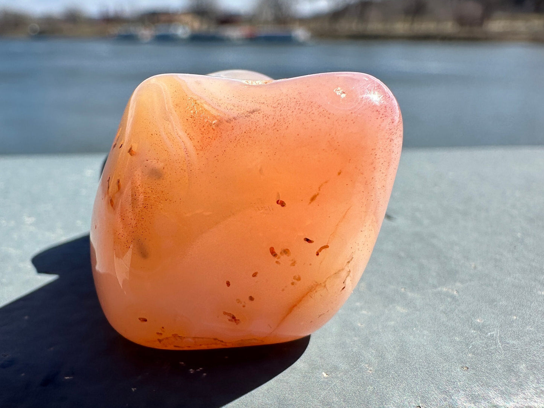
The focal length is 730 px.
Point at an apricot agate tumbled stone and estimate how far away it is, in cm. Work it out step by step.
Location: (241, 205)
Endpoints: (101, 303), (395, 101)
Size in pixels = sqrt((395 - 101)**2 + (303 - 101)**2) = 357 px
Physical size ~ 3.0 cm
Depth = focal length * physical size / size in pixels = 730 * 3.0 / 357 = 6.1 cm
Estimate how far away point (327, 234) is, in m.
0.062
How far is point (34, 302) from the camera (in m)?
0.074
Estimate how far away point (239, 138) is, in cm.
6.1
